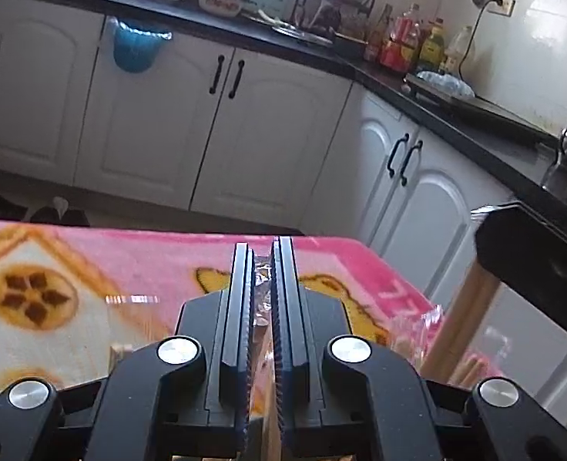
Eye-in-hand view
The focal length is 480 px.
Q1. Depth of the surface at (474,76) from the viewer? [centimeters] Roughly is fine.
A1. 174 cm

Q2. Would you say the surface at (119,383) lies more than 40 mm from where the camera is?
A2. Yes

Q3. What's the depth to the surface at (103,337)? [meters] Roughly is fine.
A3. 0.40 m

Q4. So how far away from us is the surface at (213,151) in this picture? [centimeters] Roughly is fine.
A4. 153 cm

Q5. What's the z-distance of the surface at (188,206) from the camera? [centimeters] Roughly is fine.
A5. 163 cm

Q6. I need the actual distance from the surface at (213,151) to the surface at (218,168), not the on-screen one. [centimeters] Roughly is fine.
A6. 7 cm

